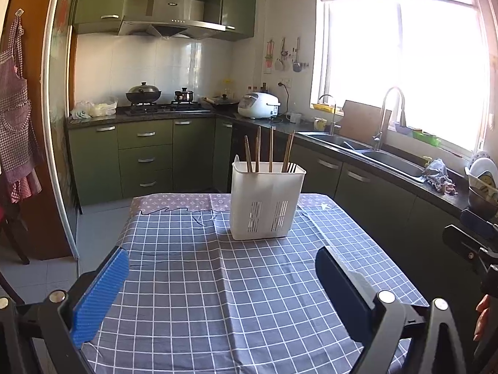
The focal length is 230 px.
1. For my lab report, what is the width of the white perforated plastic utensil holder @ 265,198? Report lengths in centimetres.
14.0 cm
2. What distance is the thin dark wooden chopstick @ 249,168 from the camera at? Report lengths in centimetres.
Around 40.9 cm.
